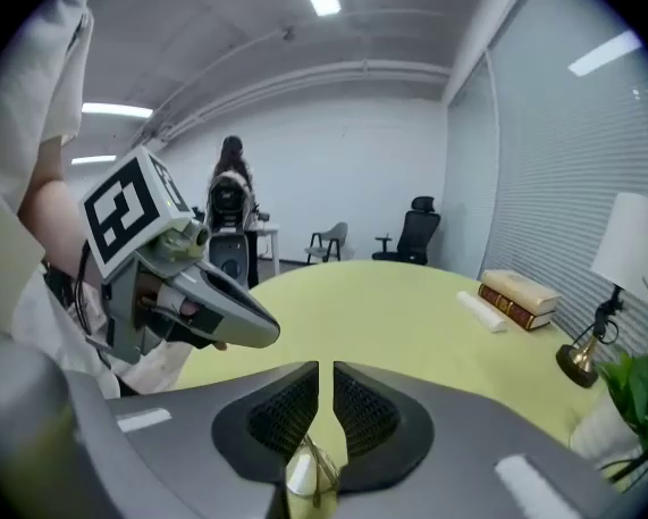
- Please compare the point at (334,258) and the point at (426,356) and say which is nearer to the camera.
- The point at (426,356) is closer.
- Need the camera-distance difference: the point at (462,181) minus the point at (437,333).
- My estimate is 1.01m.
- Who's farther from the camera here, the point at (238,311) or the point at (377,222)?
- It's the point at (377,222).
- Can you tell how far the point at (300,150) is from the camera?
- Its depth is about 2.44m.
